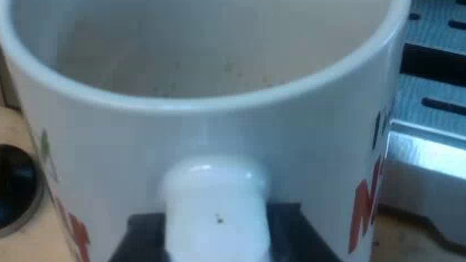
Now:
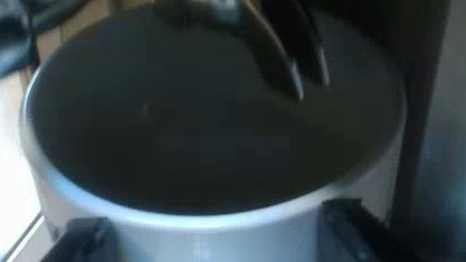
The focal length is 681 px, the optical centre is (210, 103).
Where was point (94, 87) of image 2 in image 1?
out of view
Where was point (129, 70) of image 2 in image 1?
out of view
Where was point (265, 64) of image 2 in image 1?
out of view
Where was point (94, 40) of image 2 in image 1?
out of view
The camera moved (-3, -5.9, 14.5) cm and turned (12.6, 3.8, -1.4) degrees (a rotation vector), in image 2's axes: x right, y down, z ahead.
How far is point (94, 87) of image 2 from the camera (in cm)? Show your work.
Match in image 1: out of view, so can't triangulate
Depth ≈ 16.9 cm
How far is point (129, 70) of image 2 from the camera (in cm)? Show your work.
Match in image 1: out of view, so can't triangulate
Depth ≈ 17.8 cm
